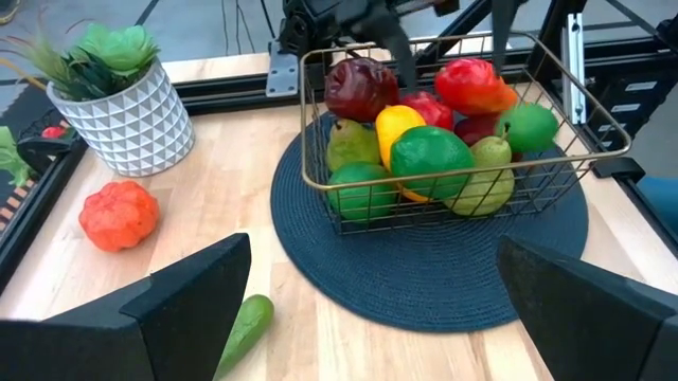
### In gripper-forward terms, how far away is the cucumber from the tips in m?
0.16

### How much reach is still needed along the approach axis to get level with the rough green oval fruit @ (350, 200) in m?
0.21

### How do I reposition the tool tip sideways and up or down so it's aimed at the cucumber in m? Positive means right and down.
[-0.09, 0.15]

